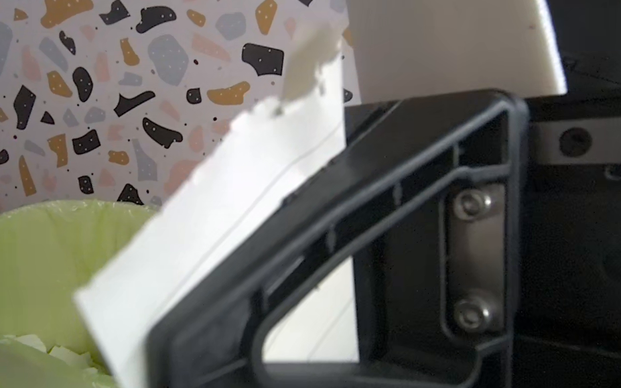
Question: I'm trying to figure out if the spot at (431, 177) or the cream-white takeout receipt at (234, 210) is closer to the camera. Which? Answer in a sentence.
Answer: For the spot at (431, 177) versus the cream-white takeout receipt at (234, 210), closer to the camera is the cream-white takeout receipt at (234, 210).

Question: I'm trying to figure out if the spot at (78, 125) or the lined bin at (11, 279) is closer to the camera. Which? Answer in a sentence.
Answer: For the spot at (78, 125) versus the lined bin at (11, 279), closer to the camera is the lined bin at (11, 279).

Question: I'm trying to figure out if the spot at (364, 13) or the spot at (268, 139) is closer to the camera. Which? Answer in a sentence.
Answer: For the spot at (364, 13) versus the spot at (268, 139), closer to the camera is the spot at (268, 139).

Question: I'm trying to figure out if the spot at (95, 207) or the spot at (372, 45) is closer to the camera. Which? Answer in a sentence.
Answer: For the spot at (95, 207) versus the spot at (372, 45), closer to the camera is the spot at (372, 45).

